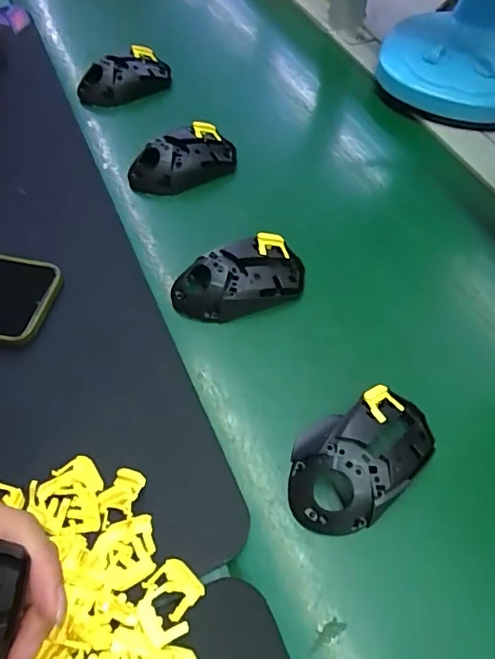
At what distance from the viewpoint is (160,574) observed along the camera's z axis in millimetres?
296

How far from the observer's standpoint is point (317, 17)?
711 millimetres

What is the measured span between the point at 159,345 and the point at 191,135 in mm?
244

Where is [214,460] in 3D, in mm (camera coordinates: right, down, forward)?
(-24, 94, 345)

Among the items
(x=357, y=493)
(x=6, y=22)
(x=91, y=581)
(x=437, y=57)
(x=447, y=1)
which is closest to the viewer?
(x=91, y=581)

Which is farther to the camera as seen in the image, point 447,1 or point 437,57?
point 447,1

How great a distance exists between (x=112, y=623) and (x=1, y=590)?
0.105 metres

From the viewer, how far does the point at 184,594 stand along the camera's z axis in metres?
0.292

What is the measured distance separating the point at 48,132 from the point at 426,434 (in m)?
0.497

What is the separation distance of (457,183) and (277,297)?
287 millimetres

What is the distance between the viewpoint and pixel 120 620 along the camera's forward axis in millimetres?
279

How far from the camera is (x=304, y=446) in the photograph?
34.9 cm

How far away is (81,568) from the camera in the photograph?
0.285 meters

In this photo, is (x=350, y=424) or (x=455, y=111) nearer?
(x=350, y=424)

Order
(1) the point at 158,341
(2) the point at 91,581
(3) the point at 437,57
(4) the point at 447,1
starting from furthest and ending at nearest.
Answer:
(4) the point at 447,1 → (3) the point at 437,57 → (1) the point at 158,341 → (2) the point at 91,581

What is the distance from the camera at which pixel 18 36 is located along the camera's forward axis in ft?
2.104

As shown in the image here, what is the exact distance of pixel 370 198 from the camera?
26.19 inches

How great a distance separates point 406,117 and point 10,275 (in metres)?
0.485

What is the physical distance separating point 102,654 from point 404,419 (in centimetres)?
24.2

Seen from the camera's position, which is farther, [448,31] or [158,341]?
[448,31]

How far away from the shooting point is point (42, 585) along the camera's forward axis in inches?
7.96

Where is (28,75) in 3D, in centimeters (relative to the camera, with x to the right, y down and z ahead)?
(-27.0, -31.5, 58.7)

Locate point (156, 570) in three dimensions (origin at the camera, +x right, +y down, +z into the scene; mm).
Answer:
(-55, 147, 297)
